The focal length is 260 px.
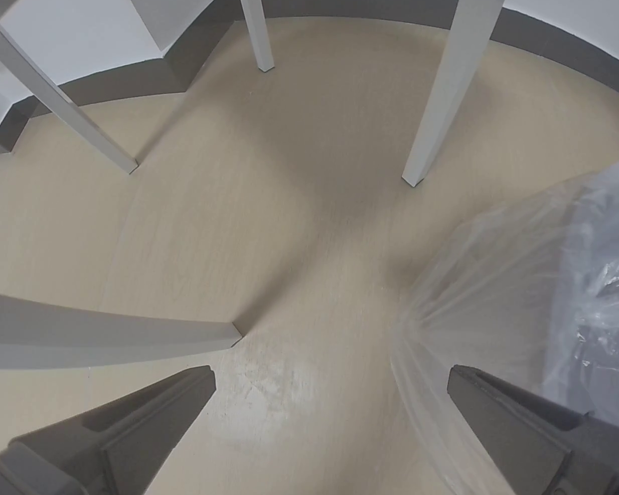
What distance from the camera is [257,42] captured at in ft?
1.28

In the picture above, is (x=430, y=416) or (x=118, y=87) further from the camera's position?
(x=118, y=87)

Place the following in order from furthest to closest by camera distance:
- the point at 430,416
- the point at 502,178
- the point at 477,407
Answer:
the point at 502,178 → the point at 430,416 → the point at 477,407

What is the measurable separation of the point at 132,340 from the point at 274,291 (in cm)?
19.9

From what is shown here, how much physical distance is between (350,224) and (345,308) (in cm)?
11.0

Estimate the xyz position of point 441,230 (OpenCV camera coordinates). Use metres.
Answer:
(0.180, -0.023, 0.327)

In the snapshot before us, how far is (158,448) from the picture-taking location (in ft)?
0.20

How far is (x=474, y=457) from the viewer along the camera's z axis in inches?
9.41

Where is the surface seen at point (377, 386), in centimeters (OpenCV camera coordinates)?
(8.0, 17.0, 28.6)

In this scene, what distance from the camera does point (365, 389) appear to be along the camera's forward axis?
287 millimetres

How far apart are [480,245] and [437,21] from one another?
0.54 m

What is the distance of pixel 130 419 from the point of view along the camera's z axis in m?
0.05

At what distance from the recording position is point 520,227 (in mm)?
311

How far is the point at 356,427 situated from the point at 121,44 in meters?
0.74

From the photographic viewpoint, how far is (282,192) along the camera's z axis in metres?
0.37

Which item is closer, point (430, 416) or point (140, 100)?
point (430, 416)

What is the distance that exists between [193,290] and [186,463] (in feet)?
0.83

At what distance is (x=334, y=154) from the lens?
0.38 meters

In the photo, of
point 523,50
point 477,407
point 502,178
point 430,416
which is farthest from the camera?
point 523,50

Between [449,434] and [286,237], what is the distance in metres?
0.34

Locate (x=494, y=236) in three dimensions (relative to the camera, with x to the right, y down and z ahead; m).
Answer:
(0.262, -0.014, 0.316)

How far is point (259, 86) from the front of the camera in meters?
0.45

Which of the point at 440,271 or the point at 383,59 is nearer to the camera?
the point at 440,271
